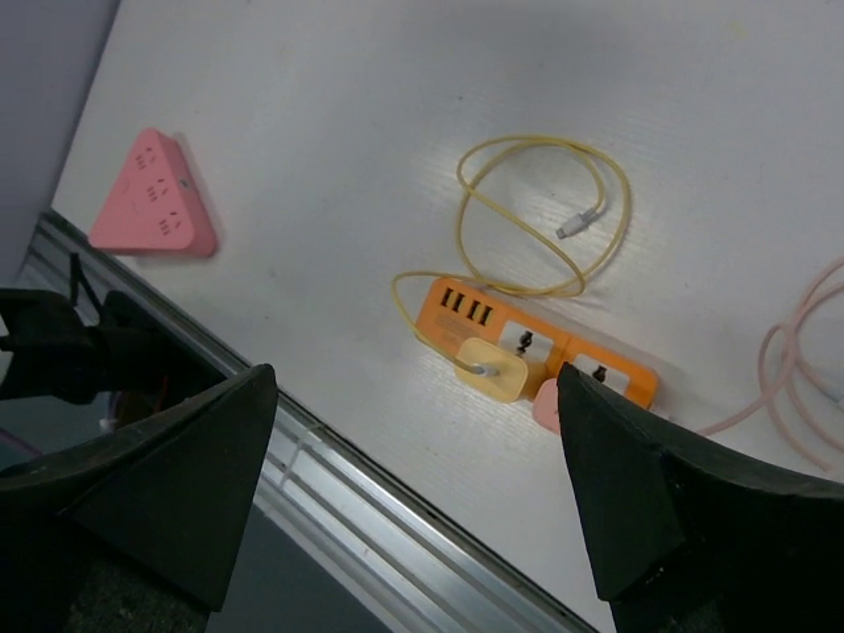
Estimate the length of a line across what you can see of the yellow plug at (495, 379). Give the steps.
Physical size: about 2.7 cm
Endpoints: (489, 396), (506, 352)
Size in pixels = sqrt((506 - 489)^2 + (396 - 352)^2) = 47 px
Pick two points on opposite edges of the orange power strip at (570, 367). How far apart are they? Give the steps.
Physical size: about 15.9 cm
Endpoints: (423, 304), (652, 402)
Size in pixels = sqrt((652 - 423)^2 + (402 - 304)^2) = 249 px
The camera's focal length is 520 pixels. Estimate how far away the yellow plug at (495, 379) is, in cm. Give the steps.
Depth = focal length * physical size / size in pixels = 520 * 2.7 / 47 = 29.9 cm
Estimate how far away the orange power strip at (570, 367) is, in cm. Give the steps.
Depth = focal length * physical size / size in pixels = 520 * 15.9 / 249 = 33.2 cm
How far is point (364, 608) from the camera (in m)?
0.403
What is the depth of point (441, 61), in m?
0.409
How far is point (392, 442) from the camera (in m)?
0.404
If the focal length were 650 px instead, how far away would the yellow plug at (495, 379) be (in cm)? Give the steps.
Depth = focal length * physical size / size in pixels = 650 * 2.7 / 47 = 37.3 cm
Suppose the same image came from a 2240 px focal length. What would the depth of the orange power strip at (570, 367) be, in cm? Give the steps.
Depth = focal length * physical size / size in pixels = 2240 * 15.9 / 249 = 143.0 cm
